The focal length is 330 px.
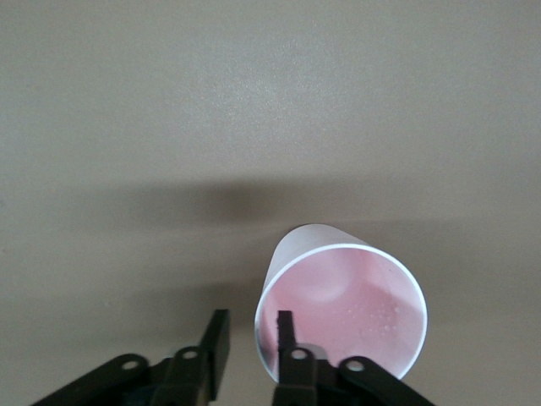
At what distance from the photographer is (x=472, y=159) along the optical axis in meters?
0.213

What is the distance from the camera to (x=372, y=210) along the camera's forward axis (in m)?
0.216

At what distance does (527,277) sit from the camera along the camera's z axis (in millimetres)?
229

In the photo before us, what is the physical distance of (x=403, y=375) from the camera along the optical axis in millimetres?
138

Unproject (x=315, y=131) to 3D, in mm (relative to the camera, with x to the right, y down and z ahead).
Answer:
(27, -47, 206)

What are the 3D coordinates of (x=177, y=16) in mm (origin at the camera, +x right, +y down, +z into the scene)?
(-56, -112, 191)

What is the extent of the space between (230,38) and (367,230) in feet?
0.485

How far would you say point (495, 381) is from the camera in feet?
0.794

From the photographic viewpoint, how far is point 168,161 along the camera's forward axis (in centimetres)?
20.5

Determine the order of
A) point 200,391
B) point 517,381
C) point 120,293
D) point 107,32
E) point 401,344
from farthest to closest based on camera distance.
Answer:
1. point 517,381
2. point 120,293
3. point 107,32
4. point 401,344
5. point 200,391

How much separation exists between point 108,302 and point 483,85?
11.09 inches

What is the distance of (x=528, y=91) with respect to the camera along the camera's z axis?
20.8cm

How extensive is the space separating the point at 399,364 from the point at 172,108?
0.601 feet

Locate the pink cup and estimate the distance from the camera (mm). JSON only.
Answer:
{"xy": [338, 296], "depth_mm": 199}

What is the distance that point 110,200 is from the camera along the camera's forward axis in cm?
20.7

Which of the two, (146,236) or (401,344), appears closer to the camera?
(401,344)

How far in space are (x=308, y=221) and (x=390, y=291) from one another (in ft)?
0.230
